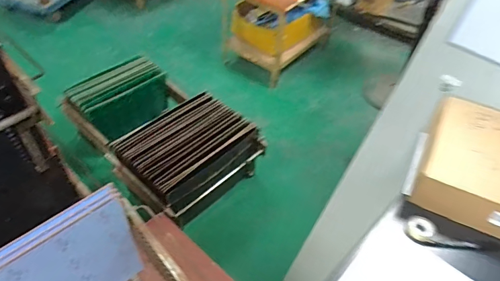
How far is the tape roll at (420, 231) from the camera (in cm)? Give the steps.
Edges: (405, 229), (436, 229)
Physical size ≈ 6.0 cm
Size in the image = 436 - 405 = 31 px
Focal length ≈ 380 px
Depth = focal length · physical size / size in the image = 380 · 6.0 / 31 = 73.5 cm
